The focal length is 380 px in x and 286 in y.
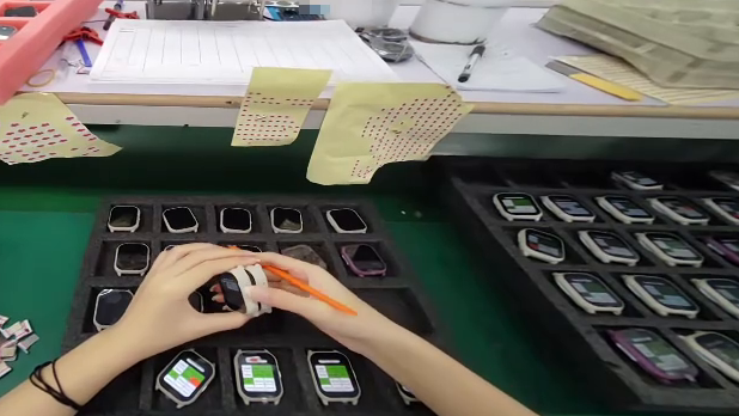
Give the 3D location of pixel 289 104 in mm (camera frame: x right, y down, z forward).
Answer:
(-62, -124, 349)

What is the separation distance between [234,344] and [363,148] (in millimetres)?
288

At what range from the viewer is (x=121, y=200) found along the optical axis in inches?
16.80

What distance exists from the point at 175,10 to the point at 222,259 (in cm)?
49.7

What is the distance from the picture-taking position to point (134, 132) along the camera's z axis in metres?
0.595

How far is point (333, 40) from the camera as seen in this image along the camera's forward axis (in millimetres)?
448

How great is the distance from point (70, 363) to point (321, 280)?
0.220 meters

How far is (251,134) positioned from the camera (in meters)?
0.374

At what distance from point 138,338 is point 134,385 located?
0.233 feet

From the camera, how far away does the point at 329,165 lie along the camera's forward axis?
45.8 cm

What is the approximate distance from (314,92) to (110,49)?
227mm

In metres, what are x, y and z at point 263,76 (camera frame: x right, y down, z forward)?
(-0.074, -0.141, 0.298)

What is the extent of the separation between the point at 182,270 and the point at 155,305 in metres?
0.041

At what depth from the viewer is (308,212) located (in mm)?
529

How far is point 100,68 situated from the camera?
0.288 metres

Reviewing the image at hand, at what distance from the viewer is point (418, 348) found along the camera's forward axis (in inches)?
13.43

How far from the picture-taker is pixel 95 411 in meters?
0.269

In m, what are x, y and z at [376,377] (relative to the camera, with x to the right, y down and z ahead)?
(0.001, 0.196, 0.405)
